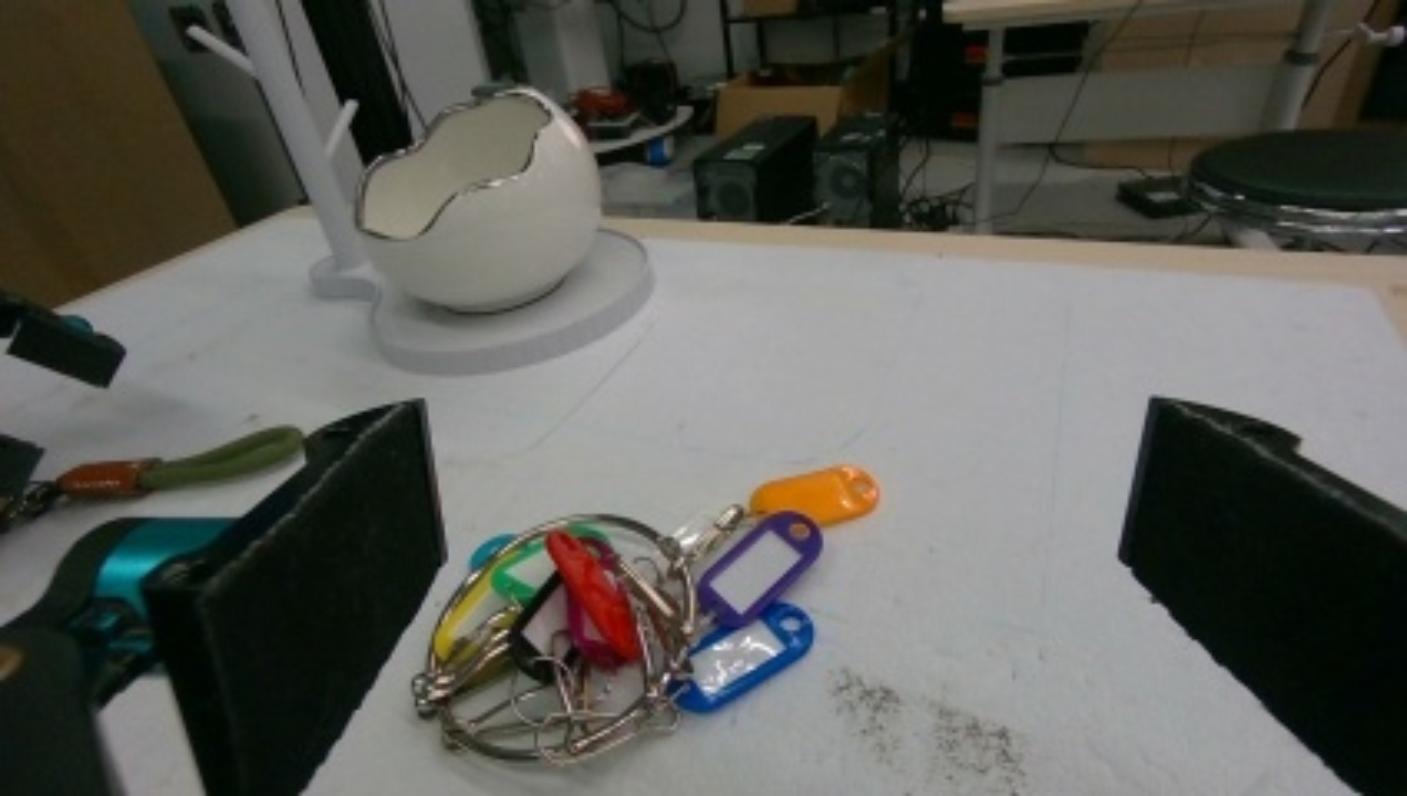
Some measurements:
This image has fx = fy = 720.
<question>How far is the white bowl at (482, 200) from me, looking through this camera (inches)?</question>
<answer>13.4</answer>
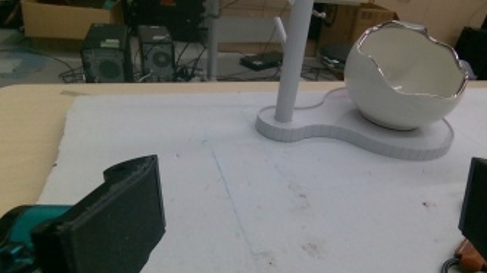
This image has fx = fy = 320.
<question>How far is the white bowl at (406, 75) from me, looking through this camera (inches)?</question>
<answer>16.4</answer>
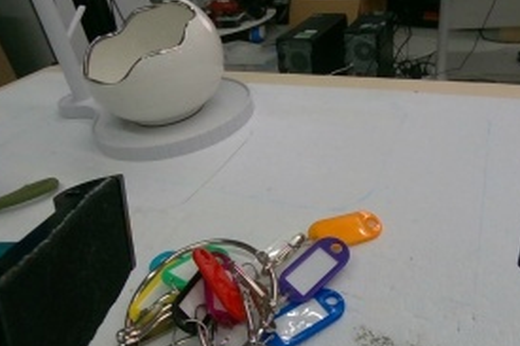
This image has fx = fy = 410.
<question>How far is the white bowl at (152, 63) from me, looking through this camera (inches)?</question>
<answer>13.4</answer>
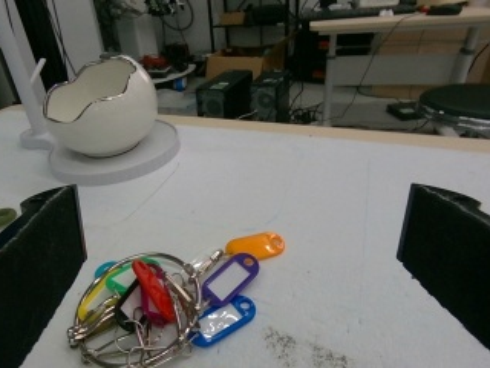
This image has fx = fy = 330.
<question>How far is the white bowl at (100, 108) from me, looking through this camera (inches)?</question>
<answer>13.4</answer>
